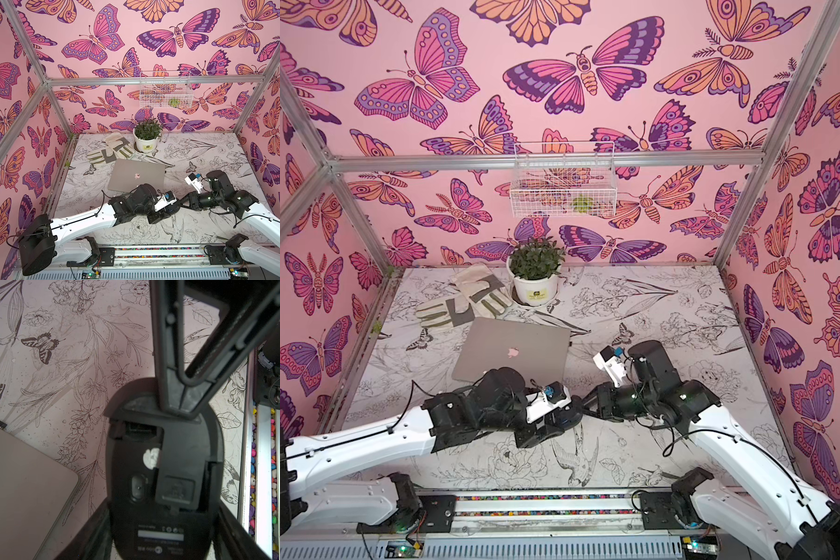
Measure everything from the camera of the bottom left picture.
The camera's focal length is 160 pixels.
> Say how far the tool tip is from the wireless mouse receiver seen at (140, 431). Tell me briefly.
The distance separating the wireless mouse receiver seen at (140, 431) from the fingertips is 51mm.
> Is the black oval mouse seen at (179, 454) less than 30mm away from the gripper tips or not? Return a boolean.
false
